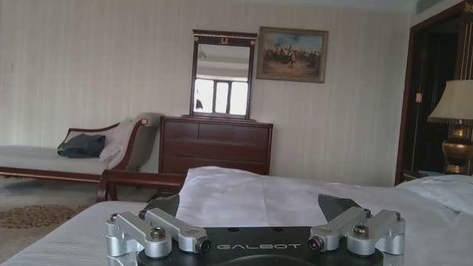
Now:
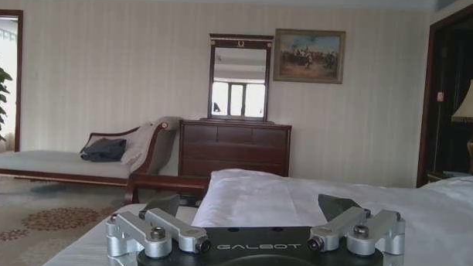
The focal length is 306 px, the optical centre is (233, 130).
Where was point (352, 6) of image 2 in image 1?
[336, 6]
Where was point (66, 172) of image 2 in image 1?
[42, 168]
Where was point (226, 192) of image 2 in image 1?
[198, 189]
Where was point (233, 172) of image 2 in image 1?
[209, 169]
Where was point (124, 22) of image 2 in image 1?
[105, 16]
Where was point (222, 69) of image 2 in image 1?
[205, 66]
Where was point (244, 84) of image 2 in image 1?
[229, 82]
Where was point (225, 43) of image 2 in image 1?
[208, 40]
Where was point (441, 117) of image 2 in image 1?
[419, 117]
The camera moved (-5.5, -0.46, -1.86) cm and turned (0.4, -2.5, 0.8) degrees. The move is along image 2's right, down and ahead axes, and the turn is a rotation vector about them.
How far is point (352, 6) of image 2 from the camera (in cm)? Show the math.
In image 1: (336, 6)
Lens distortion: small
With the camera's turn undone = (336, 6) rotated by (-0.4, 2.5, -0.8) degrees = (349, 5)
Disparity in x = 349 − 352 = -3 px, too small to triangulate
Depth by eye ≈ 354.0 cm
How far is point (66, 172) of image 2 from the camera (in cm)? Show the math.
In image 1: (42, 168)
Lens distortion: small
With the camera's turn undone = (42, 168) rotated by (-0.4, 2.5, -0.8) degrees = (60, 172)
Disparity in x = 60 − 66 = -6 px, too small to triangulate
Depth by eye ≈ 303.2 cm
